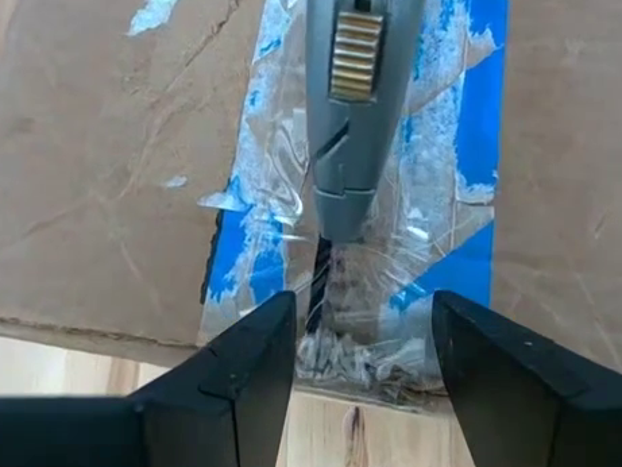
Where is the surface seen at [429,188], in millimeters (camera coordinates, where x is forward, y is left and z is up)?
(112, -31, 12)

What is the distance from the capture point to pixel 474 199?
111 millimetres

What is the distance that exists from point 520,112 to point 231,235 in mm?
84

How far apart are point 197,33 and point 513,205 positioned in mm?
106

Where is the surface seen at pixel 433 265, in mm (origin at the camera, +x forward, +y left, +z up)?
(108, -31, -8)

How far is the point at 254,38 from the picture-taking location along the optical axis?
131mm

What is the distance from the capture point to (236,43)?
0.131 metres

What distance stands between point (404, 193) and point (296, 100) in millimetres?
40

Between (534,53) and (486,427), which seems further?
(534,53)

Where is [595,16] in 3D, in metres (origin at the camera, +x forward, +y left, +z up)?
(0.121, -0.082, 0.062)

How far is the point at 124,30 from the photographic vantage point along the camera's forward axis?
0.141m

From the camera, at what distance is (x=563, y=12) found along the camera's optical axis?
12.2 centimetres

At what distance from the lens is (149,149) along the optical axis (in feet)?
0.419

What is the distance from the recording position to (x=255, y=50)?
5.09 inches

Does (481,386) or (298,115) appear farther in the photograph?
(298,115)

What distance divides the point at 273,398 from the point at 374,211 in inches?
2.13

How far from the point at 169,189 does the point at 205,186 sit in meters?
0.011

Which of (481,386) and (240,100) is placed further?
(240,100)

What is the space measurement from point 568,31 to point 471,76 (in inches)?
1.28

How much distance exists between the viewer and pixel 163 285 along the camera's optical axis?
0.383ft

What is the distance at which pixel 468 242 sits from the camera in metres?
0.108
